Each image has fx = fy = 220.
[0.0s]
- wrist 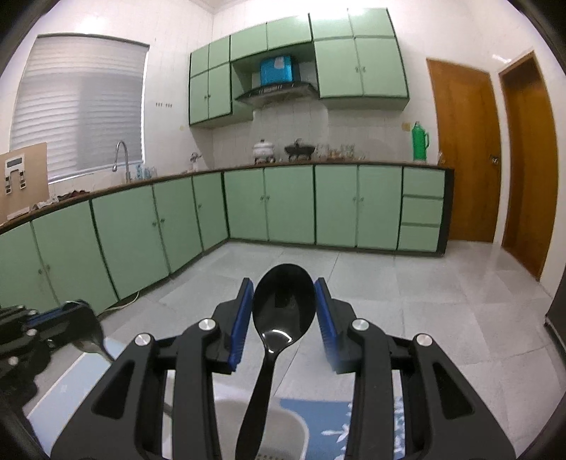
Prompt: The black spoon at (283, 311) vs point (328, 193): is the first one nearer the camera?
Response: Yes

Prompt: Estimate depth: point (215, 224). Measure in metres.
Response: Estimated at 2.03 m.

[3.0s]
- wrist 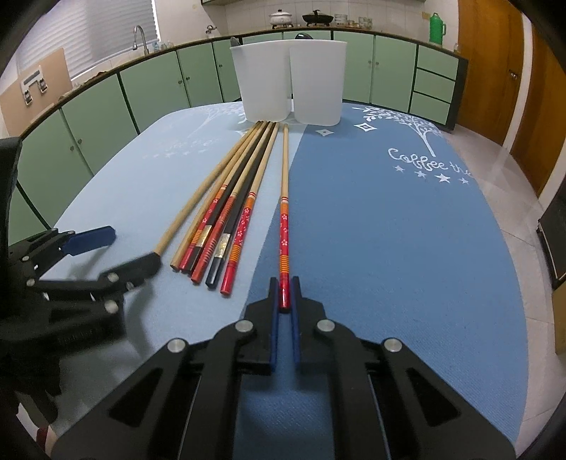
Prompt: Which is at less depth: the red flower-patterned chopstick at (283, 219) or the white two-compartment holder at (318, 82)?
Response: The red flower-patterned chopstick, I think.

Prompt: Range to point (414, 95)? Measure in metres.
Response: 1.33 m or so.

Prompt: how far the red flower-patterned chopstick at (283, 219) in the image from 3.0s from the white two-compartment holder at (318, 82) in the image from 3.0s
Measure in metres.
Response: It comes to 0.19 m.

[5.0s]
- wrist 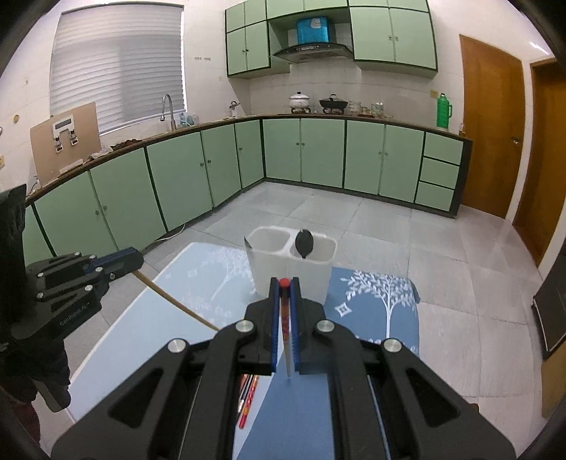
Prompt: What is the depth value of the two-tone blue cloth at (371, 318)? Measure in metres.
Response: The camera is 0.35 m from the two-tone blue cloth at (371, 318).

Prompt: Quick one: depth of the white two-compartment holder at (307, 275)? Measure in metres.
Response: 0.33 m, roughly.

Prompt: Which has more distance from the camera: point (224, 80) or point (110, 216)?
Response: Farther: point (224, 80)

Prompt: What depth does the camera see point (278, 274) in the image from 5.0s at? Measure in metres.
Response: Close to 0.36 m.

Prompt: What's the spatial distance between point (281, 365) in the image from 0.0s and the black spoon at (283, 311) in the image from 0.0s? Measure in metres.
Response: ~0.84 m

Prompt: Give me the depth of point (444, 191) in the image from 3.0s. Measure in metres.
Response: The depth is 0.17 m.

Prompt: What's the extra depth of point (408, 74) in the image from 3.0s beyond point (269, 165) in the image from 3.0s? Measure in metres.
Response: 1.01 m farther.

